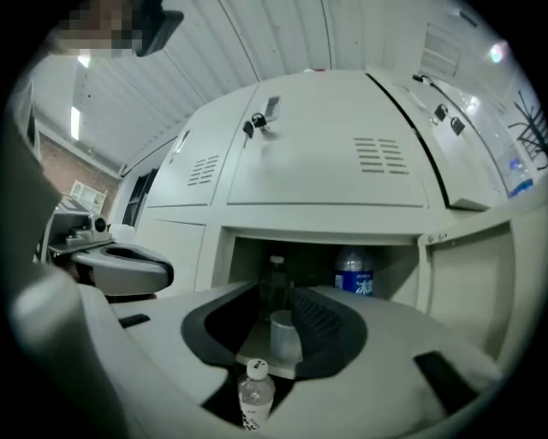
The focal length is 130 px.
distance camera to the white cup at (x=286, y=336) - 161 mm
distance camera to the spot at (x=178, y=149) - 298 mm
distance camera to the dark bottle at (x=276, y=273) - 330 mm
distance camera to the spot at (x=161, y=228) - 211 mm
